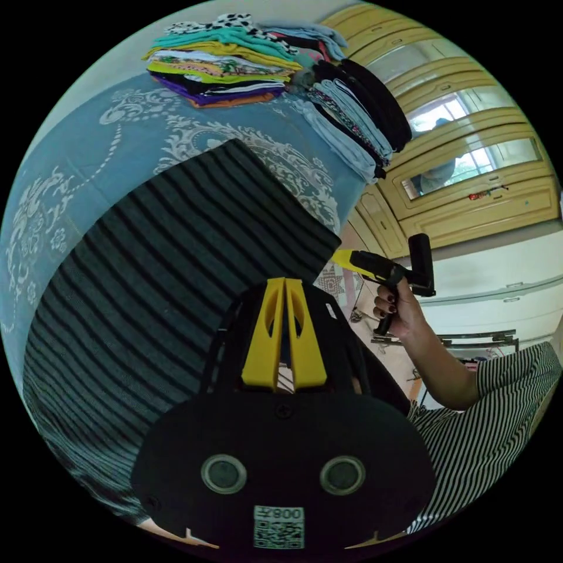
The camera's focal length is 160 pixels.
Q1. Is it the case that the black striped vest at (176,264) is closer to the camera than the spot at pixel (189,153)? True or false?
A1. True

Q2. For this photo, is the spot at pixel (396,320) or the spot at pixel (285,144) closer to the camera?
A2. The spot at pixel (396,320)

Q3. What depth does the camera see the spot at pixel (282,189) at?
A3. 11.5 inches

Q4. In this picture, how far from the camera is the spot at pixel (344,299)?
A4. 54.8 inches

